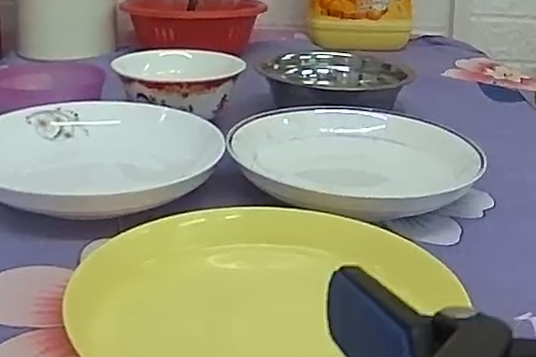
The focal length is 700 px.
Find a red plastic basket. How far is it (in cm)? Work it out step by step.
Location: (191, 21)
Edge pixels: (128, 18), (254, 27)
Size in pixels = √((254 - 128)² + (27 - 18)²) = 126 px
Physical size ≈ 15.1 cm
Distance from the camera = focal length · physical size / size in pixels = 700 · 15.1 / 126 = 83.9 cm
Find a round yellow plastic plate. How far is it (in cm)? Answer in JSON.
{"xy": [238, 319], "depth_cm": 31.2}
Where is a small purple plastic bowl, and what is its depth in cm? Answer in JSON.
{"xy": [49, 85], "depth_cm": 58.7}
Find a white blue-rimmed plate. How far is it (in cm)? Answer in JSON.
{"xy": [355, 162], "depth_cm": 48.7}
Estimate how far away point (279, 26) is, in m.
1.007
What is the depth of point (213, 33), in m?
0.811
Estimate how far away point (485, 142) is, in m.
0.542
